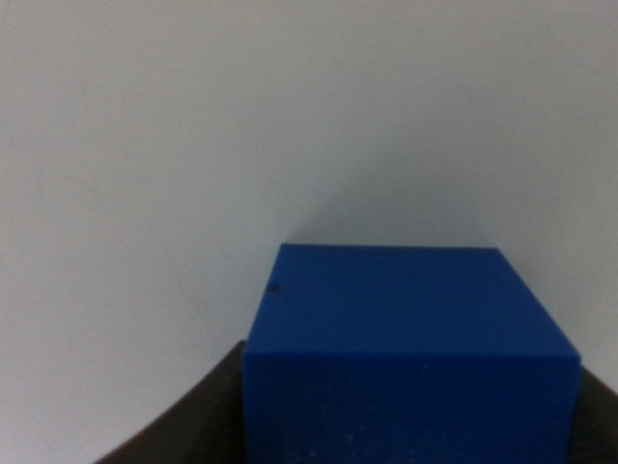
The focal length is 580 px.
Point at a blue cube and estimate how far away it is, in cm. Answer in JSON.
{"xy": [410, 342], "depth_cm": 9.5}
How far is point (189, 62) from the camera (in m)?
0.131
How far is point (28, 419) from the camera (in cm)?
15.8
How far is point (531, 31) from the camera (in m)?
0.129
